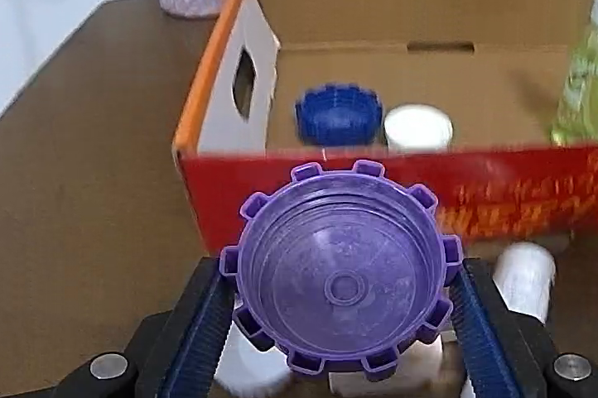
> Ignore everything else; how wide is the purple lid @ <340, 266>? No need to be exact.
5 cm
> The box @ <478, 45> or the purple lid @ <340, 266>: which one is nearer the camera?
the purple lid
